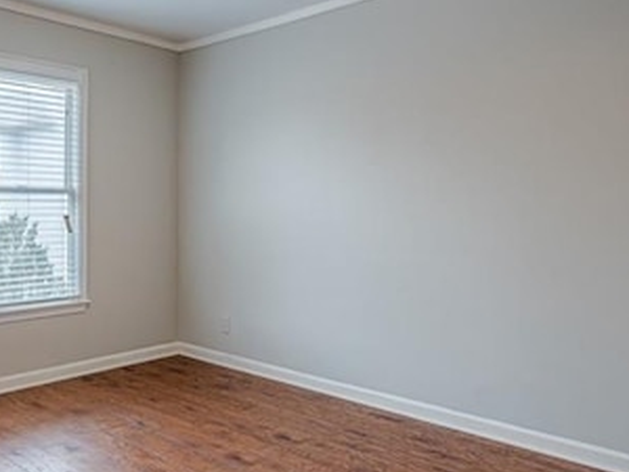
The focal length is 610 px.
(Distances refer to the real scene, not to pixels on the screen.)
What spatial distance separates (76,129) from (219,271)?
5.21 ft

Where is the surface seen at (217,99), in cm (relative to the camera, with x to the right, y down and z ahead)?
(-80, -110, 484)

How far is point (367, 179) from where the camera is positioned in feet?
13.5

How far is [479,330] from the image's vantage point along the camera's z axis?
3739 millimetres

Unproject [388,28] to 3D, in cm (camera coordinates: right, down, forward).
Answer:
(44, -131, 397)

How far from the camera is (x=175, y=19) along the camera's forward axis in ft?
14.3

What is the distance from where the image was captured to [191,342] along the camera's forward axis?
5.08 m

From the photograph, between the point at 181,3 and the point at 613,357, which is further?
the point at 181,3

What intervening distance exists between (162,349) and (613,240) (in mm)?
3286

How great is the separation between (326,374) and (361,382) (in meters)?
0.28

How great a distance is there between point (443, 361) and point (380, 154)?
131cm

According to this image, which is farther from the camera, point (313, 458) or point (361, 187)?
point (361, 187)

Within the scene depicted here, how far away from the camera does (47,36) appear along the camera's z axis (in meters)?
3.99

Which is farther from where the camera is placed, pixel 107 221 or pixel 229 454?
pixel 107 221

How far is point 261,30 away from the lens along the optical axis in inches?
179

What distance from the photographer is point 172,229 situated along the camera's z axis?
16.7ft

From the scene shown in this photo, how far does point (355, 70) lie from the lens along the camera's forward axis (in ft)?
13.5

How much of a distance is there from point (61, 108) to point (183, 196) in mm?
1310

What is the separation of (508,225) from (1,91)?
3.24m

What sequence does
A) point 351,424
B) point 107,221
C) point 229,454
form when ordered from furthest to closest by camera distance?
point 107,221
point 351,424
point 229,454

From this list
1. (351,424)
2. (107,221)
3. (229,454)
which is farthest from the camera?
(107,221)

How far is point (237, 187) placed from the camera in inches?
187

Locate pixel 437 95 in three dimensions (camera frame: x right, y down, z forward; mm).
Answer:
(690, -840, 3835)
